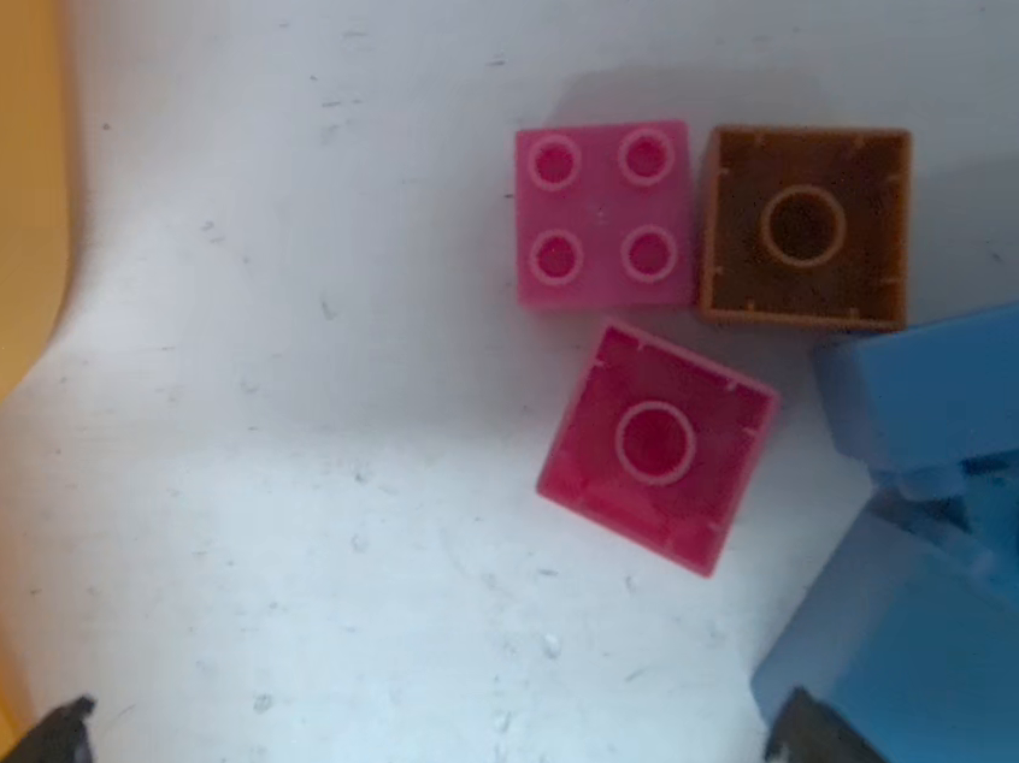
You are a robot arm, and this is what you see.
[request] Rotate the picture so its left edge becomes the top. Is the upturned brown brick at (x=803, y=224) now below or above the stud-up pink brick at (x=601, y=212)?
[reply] Below.
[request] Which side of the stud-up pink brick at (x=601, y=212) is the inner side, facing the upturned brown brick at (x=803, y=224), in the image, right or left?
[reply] Right.
